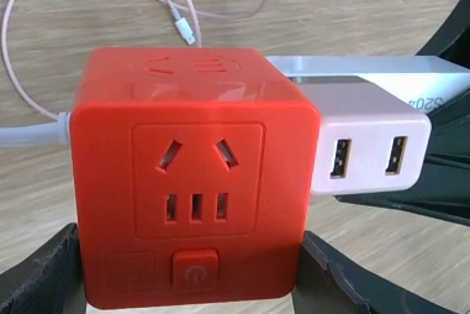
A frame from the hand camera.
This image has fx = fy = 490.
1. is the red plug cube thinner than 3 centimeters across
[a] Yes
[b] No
b
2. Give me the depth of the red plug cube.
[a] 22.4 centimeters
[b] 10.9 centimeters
b
